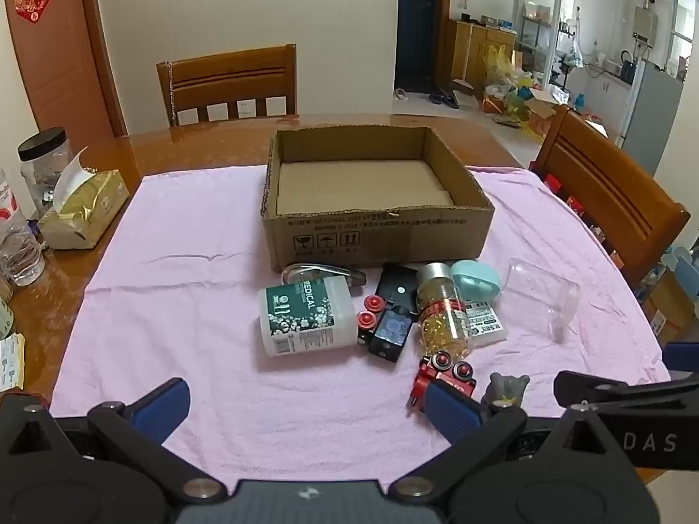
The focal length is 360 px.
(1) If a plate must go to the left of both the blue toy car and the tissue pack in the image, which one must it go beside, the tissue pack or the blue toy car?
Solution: the tissue pack
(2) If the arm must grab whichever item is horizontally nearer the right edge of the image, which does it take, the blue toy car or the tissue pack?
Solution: the blue toy car
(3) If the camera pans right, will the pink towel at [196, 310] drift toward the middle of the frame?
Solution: no
